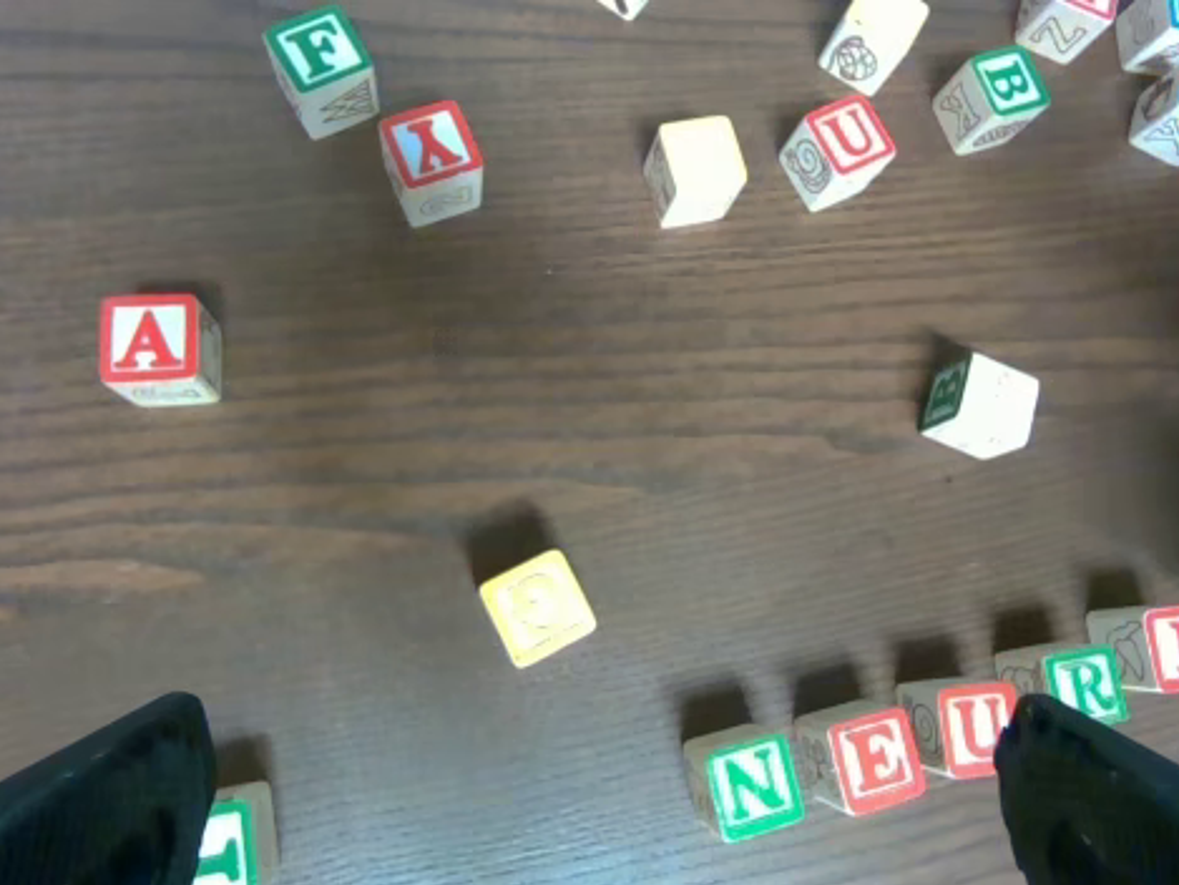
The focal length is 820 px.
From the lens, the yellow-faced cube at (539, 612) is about 0.27m away.
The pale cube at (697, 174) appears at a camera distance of 0.31m.
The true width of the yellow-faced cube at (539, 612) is 0.03m.
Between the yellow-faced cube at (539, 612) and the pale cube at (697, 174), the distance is 0.17m.
